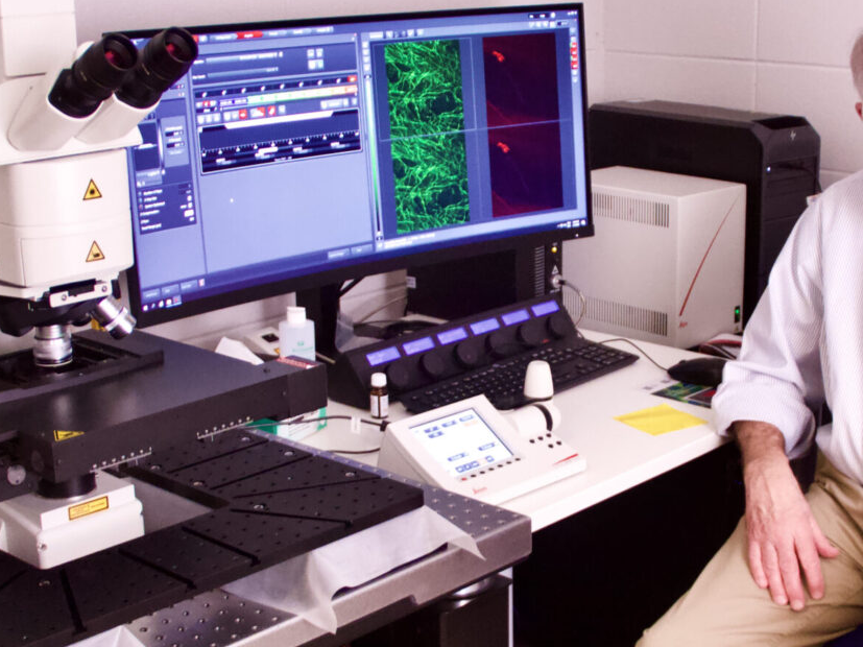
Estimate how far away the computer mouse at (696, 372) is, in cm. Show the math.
Endpoints: (669, 367), (722, 375)
Real size ≈ 8.6 cm
Size in pixels = √((722 - 669)² + (375 - 367)²) = 54 px
Focal length ≈ 1440 px
Distance = focal length × real size / size in pixels = 1440 × 8.6 / 54 = 229.3 cm
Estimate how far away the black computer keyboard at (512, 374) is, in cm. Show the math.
Endpoints: (410, 413), (615, 348)
Real size ≈ 33.3 cm
Size in pixels = √((615 - 410)² + (413 - 348)²) = 215 px
Distance = focal length × real size / size in pixels = 1440 × 33.3 / 215 = 223.0 cm
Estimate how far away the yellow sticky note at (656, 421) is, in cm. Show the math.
Endpoints: (617, 416), (705, 421)
Real size ≈ 13.1 cm
Size in pixels = √((705 - 617)² + (421 - 416)²) = 88 px
Distance = focal length × real size / size in pixels = 1440 × 13.1 / 88 = 214.4 cm
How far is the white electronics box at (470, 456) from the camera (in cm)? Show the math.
Endpoints: (395, 420), (564, 478)
Real size ≈ 23.1 cm
Size in pixels = √((564 - 395)² + (478 - 420)²) = 179 px
Distance = focal length × real size / size in pixels = 1440 × 23.1 / 179 = 185.8 cm
